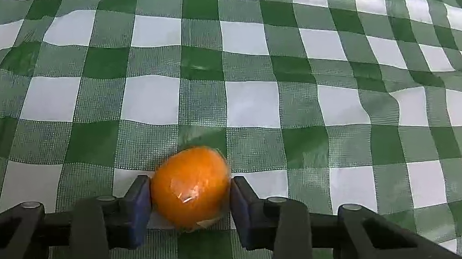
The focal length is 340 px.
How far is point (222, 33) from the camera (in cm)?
23.1
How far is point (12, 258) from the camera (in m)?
0.06
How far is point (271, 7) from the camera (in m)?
0.25
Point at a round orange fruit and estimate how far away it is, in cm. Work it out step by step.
Location: (190, 187)
Edges: (164, 216), (223, 158)
Span in pixels = √((223 − 164)² + (216 − 158)²) = 83 px
True span ≈ 3.6 cm
Distance from the camera = focal length × true span / span in pixels = 340 × 3.6 / 83 = 14.7 cm
